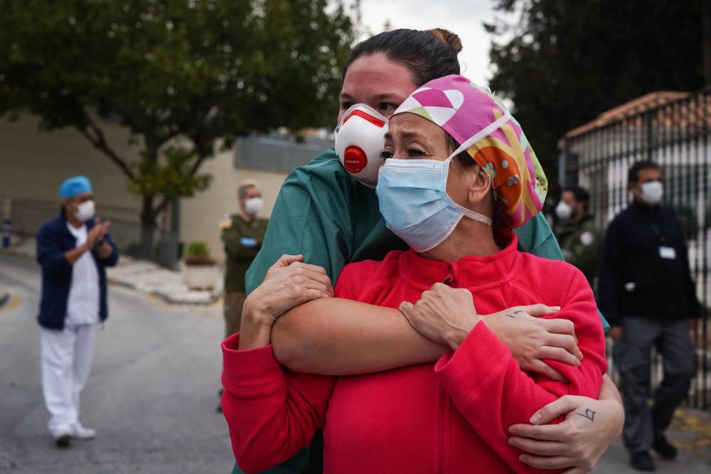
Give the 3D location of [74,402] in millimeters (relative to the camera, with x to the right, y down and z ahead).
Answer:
(-2371, 1397, 6387)

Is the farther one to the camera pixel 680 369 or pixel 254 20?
pixel 254 20

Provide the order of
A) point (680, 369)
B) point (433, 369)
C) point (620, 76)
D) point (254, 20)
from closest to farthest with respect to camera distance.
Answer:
point (433, 369) < point (680, 369) < point (620, 76) < point (254, 20)

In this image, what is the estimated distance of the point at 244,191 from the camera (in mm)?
8312

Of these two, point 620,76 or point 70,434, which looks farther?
point 620,76

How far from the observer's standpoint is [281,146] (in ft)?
105

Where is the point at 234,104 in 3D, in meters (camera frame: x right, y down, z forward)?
(-3.60, -3.95, 22.62)

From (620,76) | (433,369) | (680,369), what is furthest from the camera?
(620,76)

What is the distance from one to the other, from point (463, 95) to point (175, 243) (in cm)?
2143

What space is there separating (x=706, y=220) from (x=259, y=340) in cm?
645

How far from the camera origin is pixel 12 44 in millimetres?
20297

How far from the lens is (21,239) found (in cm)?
2438

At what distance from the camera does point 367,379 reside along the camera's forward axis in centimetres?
172

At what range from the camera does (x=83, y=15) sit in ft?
66.4

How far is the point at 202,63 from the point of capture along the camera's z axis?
68.1 feet

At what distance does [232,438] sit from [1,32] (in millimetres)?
21287

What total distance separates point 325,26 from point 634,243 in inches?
719

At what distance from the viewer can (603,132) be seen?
786 centimetres

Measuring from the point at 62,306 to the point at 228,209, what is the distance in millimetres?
24866

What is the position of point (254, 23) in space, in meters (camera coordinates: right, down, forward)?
(-2.86, -6.04, 21.36)

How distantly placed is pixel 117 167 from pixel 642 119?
2490 centimetres

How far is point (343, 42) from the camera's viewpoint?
23.5 m

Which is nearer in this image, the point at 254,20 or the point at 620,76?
the point at 620,76
